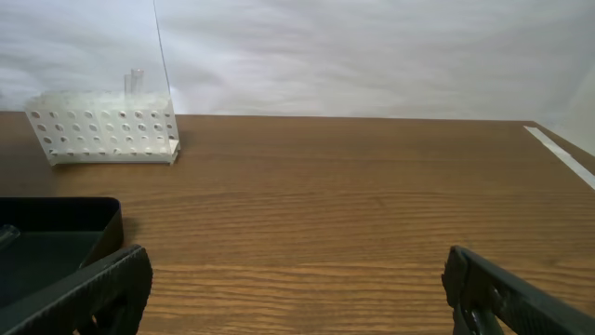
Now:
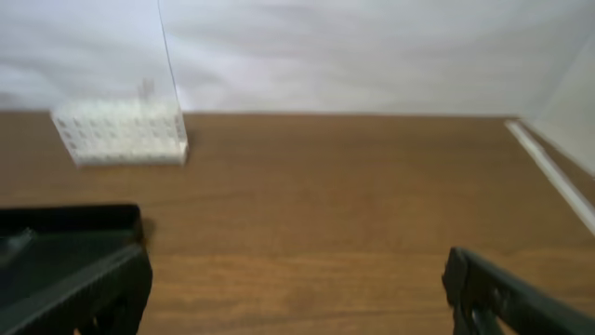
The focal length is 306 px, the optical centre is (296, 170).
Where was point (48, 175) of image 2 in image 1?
[17, 173]
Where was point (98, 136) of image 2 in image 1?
[76, 129]
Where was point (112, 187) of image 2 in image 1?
[88, 186]
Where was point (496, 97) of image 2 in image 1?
[512, 100]
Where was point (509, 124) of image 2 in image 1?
[529, 128]
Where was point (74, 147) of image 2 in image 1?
[49, 142]
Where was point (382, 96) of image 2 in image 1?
[391, 98]
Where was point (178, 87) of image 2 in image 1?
[173, 87]
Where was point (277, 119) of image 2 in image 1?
[278, 121]
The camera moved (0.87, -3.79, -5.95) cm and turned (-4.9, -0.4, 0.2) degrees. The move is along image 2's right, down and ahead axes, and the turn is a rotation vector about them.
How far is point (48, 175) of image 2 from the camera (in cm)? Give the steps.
Match in image 1: (17, 173)
Lens distortion: small
Without the rotation = (17, 173) rotated by (4.9, 0.4, -0.2) degrees = (20, 148)
Parallax in x = 20 - 48 = -28 px
Pixels from centre = 20 - 296 = -276 px
Depth = (focal length * move right - pixels from centre * move ahead) / parallax = (306 * 0.87 - (-276) * (-5.95)) / (-28) = (266.22 - 1642.2) / (-28) = -1375.98 / (-28) = 49.1 cm
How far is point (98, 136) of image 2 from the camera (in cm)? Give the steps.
Match in image 1: (76, 129)
Lens distortion: small
Without the rotation = (76, 129) rotated by (4.9, 0.4, -0.2) degrees = (76, 103)
Parallax in y = 103 - 136 = -33 px
Pixels from centre = 103 - 170 = -67 px
Depth = (focal length * move down - pixels from centre * move ahead) / parallax = (306 * (-3.79) - (-67) * (-5.95)) / (-33) = (-1159.74 - 398.65) / (-33) = -1558.39 / (-33) = 47.2 cm
